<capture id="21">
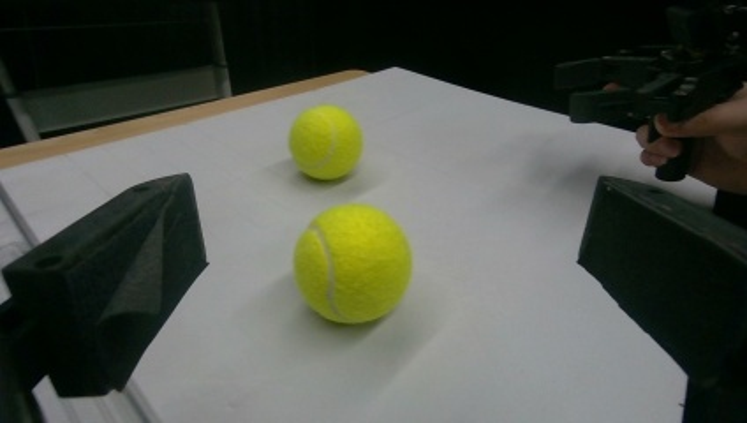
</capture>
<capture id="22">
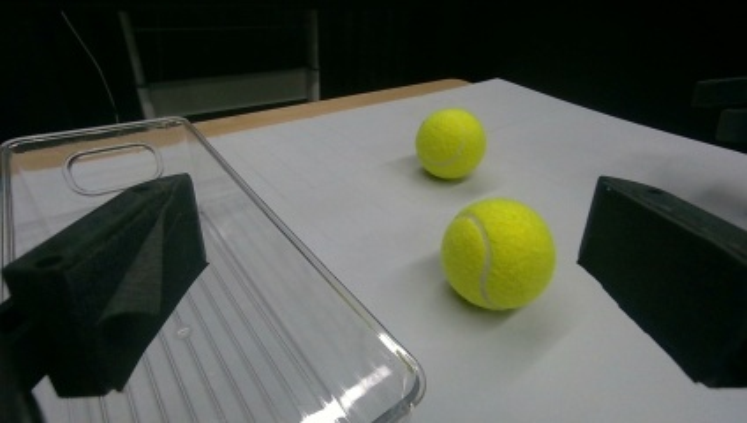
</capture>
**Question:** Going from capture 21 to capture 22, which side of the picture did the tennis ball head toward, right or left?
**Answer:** Right

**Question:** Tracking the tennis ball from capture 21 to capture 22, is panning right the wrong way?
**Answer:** No

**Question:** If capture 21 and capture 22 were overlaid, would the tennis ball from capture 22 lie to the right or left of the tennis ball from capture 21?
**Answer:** Right

